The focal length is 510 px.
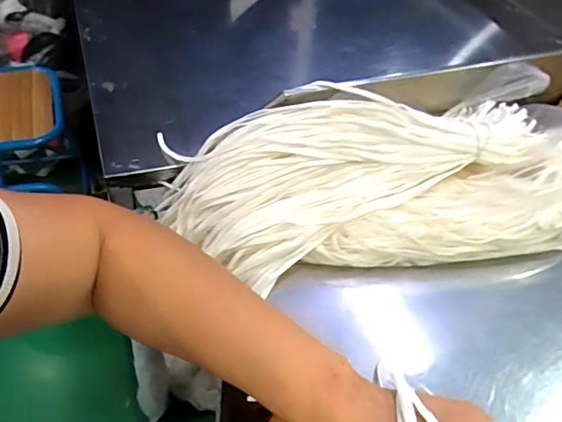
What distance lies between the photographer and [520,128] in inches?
23.82

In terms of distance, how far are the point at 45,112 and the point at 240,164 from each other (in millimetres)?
961

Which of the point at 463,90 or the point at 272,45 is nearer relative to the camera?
the point at 463,90

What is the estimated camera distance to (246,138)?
54.9 cm

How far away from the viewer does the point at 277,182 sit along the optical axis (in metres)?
0.528

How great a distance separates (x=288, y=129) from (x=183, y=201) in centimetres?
13.9

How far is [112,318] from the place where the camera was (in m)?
0.343

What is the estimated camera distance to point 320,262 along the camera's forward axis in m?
0.534

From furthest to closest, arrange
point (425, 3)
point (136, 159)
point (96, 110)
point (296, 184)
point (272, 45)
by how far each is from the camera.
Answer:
1. point (425, 3)
2. point (272, 45)
3. point (96, 110)
4. point (136, 159)
5. point (296, 184)

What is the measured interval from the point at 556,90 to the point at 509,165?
0.874 ft

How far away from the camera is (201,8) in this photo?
1011 mm

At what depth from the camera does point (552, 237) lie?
0.574 meters

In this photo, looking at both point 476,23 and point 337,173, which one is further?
point 476,23

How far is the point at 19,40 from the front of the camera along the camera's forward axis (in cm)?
141.9

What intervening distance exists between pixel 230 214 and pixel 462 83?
0.369 meters

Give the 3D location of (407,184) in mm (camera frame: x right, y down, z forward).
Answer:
(137, -29, 571)

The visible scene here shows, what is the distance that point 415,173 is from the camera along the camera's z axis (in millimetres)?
573

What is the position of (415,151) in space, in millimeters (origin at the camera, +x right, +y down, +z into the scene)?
(146, -65, 573)

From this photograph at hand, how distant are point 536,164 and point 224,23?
680 mm

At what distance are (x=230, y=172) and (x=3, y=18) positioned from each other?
1.247m

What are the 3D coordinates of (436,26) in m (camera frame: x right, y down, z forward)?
(0.387, -0.462, 1.318)

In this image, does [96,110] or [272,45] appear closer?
[96,110]

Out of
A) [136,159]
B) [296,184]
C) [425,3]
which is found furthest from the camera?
[425,3]
